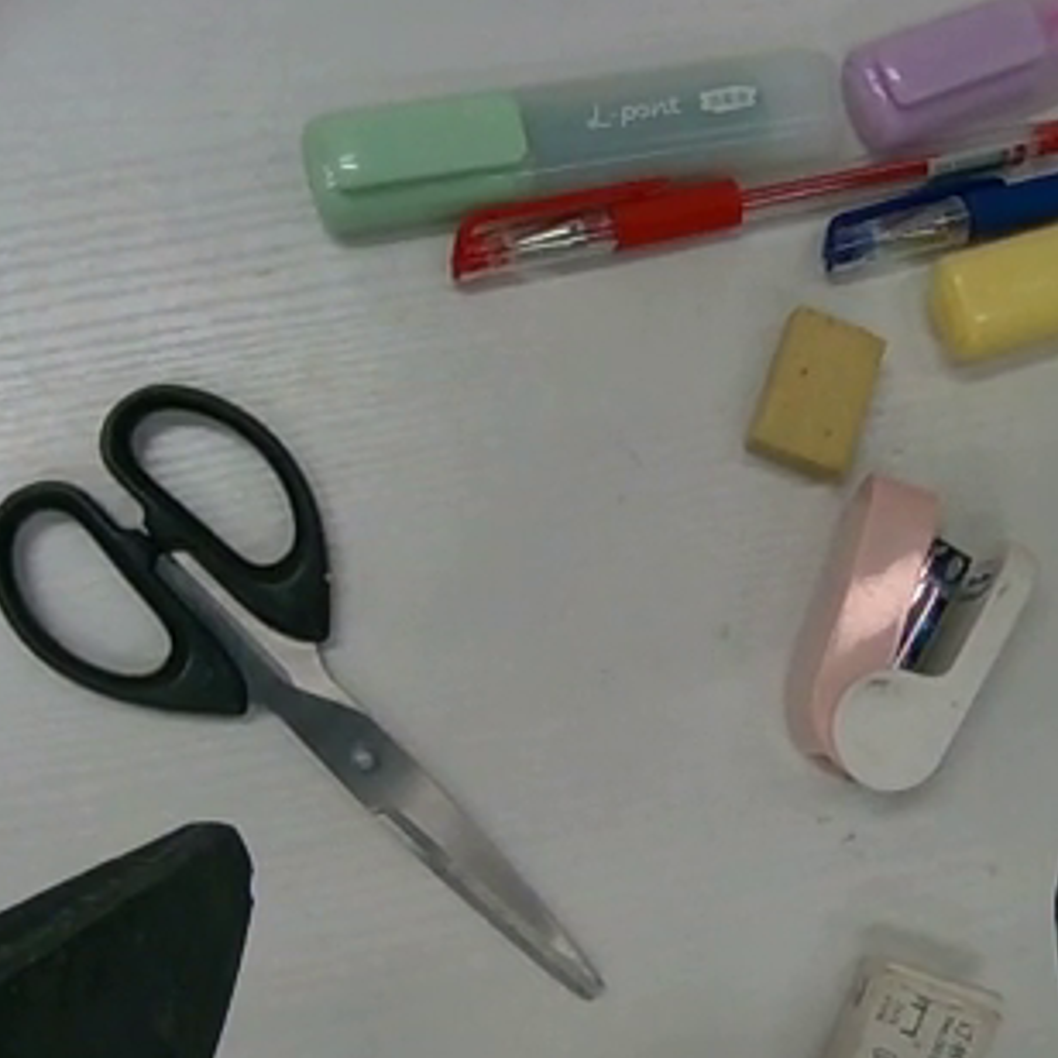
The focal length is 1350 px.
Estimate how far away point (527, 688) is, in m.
0.292
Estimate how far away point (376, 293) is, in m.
0.286
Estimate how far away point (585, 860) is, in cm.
29.4
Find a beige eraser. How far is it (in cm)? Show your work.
Position in the image: (819, 393)
Endpoints: (794, 466), (843, 319)
Size in pixels = √((843 − 794)² + (466 − 319)²) = 155 px
Real size ≈ 3.5 cm
Distance = focal length × real size ÷ size in pixels = 1350 × 3.5 ÷ 155 = 30.5 cm
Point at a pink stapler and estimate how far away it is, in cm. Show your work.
Position in the image: (908, 623)
Endpoints: (831, 766), (943, 542)
Size in pixels = √((943 − 831)² + (766 − 542)²) = 250 px
Real size ≈ 5.5 cm
Distance = focal length × real size ÷ size in pixels = 1350 × 5.5 ÷ 250 = 29.7 cm
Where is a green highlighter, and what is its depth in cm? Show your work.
Position in the image: (413, 166)
Endpoints: (311, 181), (837, 100)
Size in pixels = √((837 − 311)² + (181 − 100)²) = 532 px
Real size ≈ 11.8 cm
Distance = focal length × real size ÷ size in pixels = 1350 × 11.8 ÷ 532 = 29.9 cm
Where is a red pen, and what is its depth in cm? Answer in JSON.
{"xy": [544, 235], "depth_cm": 28.7}
